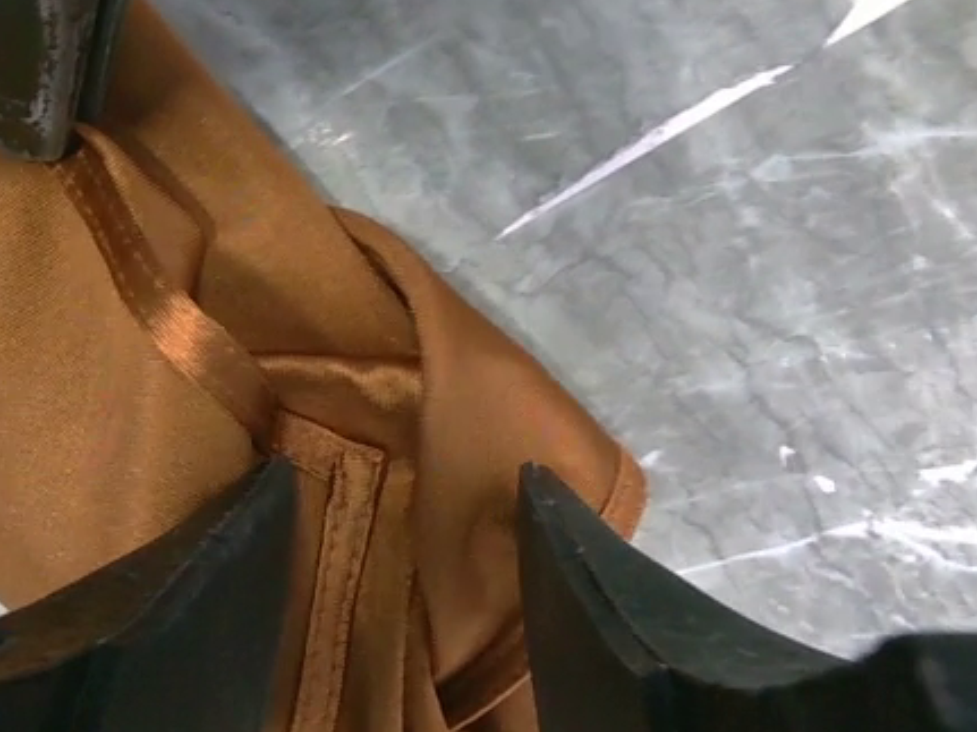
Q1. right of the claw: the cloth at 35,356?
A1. nope

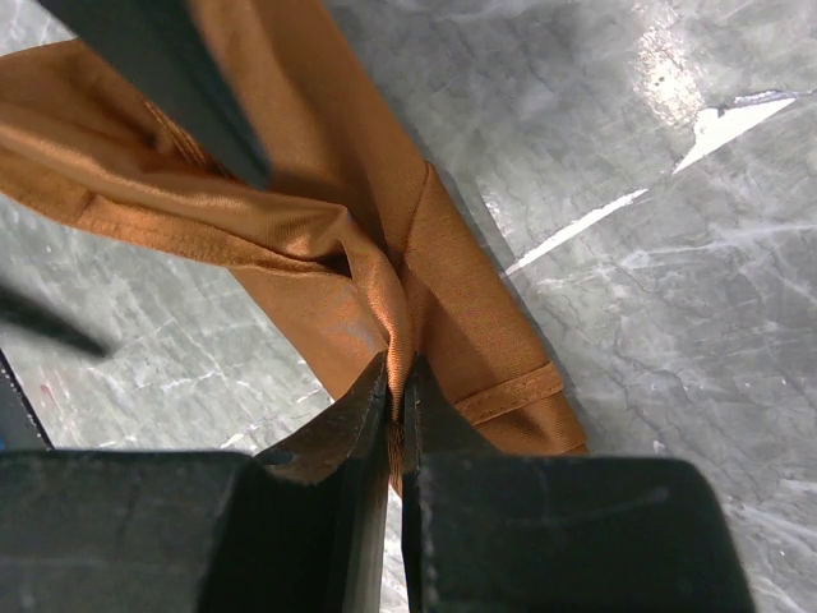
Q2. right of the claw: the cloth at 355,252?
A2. nope

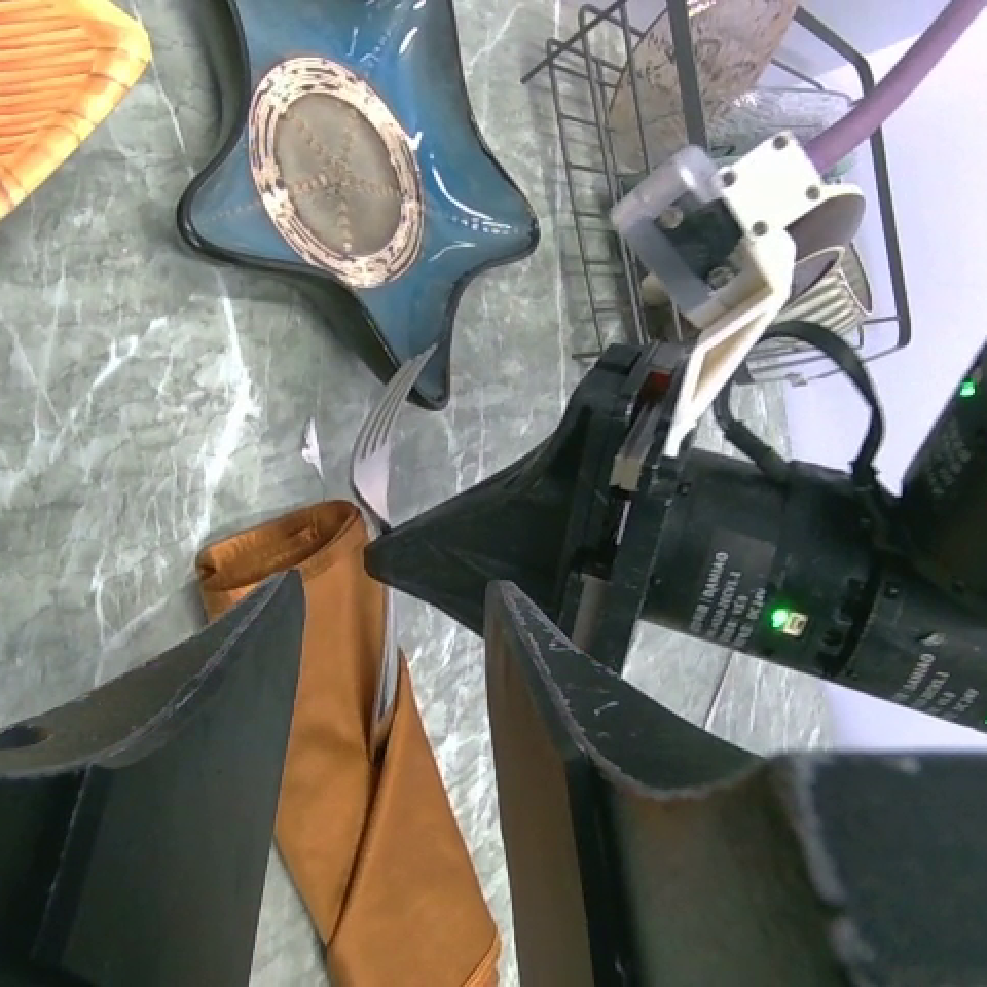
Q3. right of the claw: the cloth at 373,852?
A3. nope

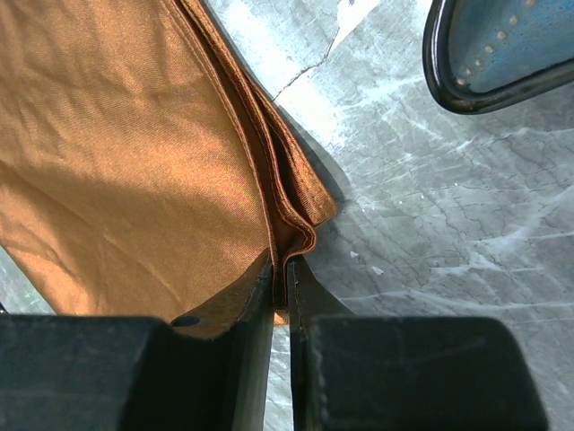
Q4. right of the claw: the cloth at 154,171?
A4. nope

